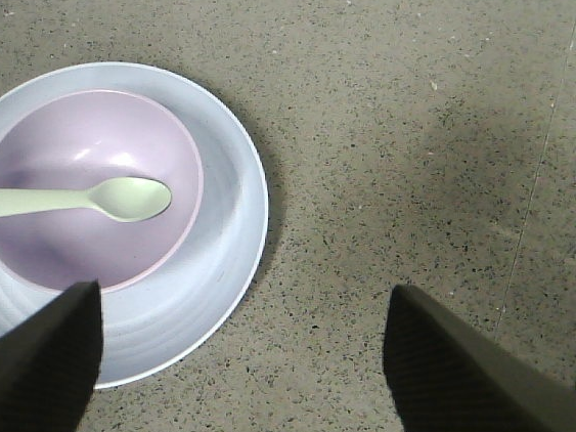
**Question:** Turning the picture 90 degrees anticlockwise into portrait, which half would hold the plate @ (161, 316), the top or bottom?
**Answer:** Bottom

**Question:** Suppose the left side of the image were blacked out. Would the bowl @ (90, 137) be hidden?
**Answer:** Yes

